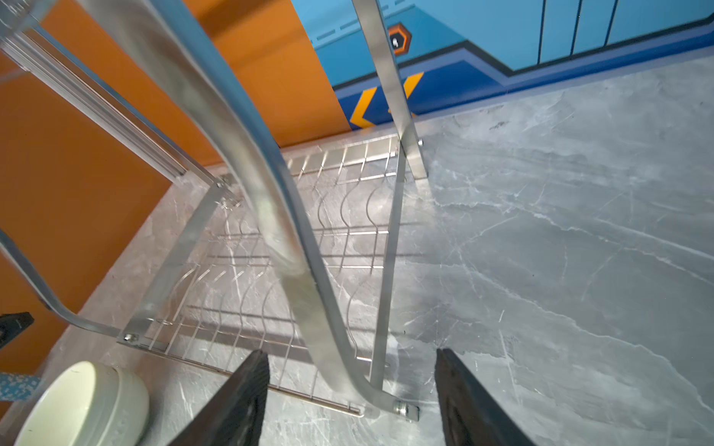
The extra depth of the surface at (427, 176) over the surface at (417, 288) is 79mm.
Of the surface at (243, 298) and the surface at (607, 168), the camera is closer to the surface at (607, 168).
The surface at (427, 176) and the surface at (51, 66) are 860mm apart.
The depth of the surface at (537, 268) is 254mm.
Of the surface at (327, 336) and the surface at (51, 66), the lower depth value goes to the surface at (327, 336).
The 3D distance between the surface at (537, 268) and the surface at (607, 168) comes to 135mm.
